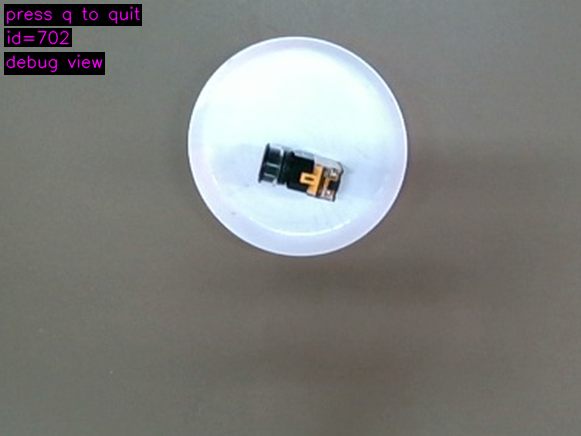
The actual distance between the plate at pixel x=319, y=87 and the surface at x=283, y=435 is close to 351 mm.
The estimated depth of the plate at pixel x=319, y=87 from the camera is 511 mm.
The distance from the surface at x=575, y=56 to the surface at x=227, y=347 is 412 mm.
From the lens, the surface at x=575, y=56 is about 482 mm away.
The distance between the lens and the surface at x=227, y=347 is 589 mm.
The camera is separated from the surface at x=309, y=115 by 520 mm.
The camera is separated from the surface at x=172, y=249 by 568 mm.
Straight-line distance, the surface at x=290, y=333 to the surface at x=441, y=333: 146 mm.
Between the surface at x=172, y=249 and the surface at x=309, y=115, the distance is 177 mm.
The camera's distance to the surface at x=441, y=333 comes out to 560 mm.
